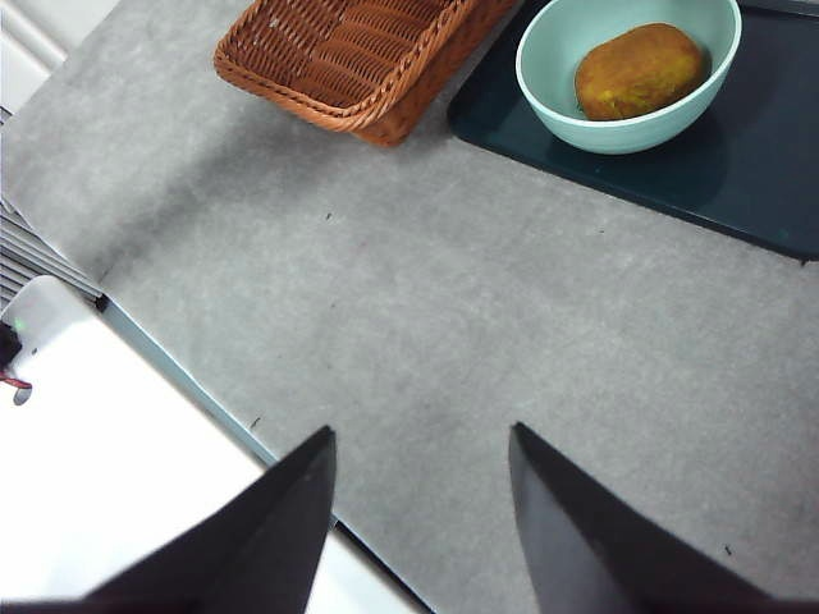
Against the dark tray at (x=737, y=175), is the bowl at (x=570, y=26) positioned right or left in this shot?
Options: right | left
left

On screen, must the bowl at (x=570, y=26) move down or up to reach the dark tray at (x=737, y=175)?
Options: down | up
down

